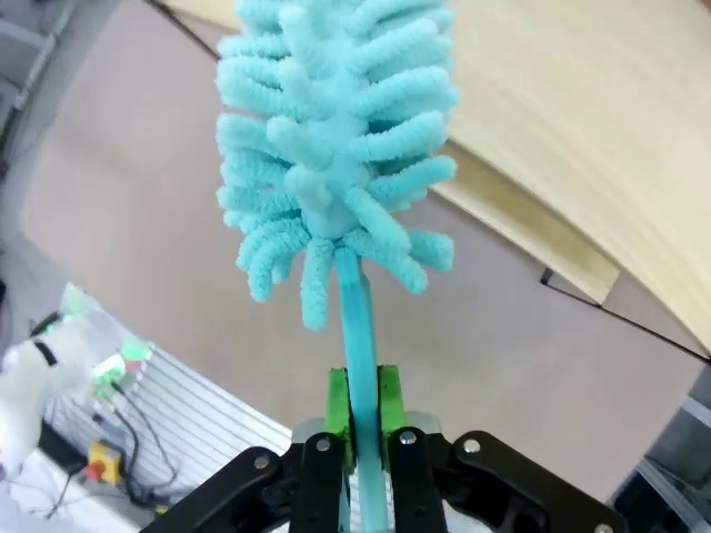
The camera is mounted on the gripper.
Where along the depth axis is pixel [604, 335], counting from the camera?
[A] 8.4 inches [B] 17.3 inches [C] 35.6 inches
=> B
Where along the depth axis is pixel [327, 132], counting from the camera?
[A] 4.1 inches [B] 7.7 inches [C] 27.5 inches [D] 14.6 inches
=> A
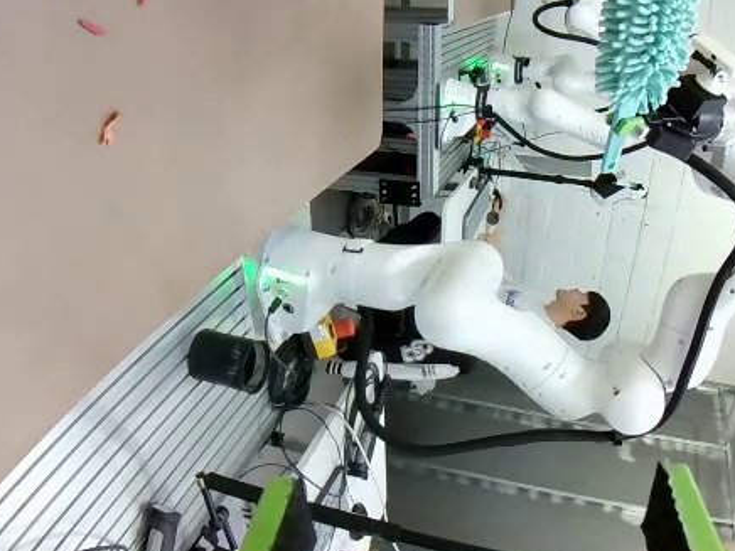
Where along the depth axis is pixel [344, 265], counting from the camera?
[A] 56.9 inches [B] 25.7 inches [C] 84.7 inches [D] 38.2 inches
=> D
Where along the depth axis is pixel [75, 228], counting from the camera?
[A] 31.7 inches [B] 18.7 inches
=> B
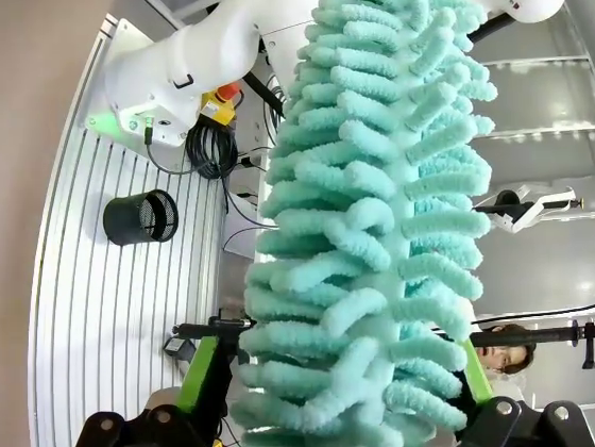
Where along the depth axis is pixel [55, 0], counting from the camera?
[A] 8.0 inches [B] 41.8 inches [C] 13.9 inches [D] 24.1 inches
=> C
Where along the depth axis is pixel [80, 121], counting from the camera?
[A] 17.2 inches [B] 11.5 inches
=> A
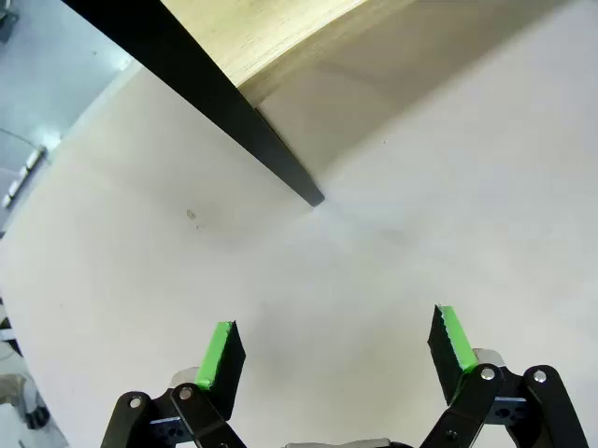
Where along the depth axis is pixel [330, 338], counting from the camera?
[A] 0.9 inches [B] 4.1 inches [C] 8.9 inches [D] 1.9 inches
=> C
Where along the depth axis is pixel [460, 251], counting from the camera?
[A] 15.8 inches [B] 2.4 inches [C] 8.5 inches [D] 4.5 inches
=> C
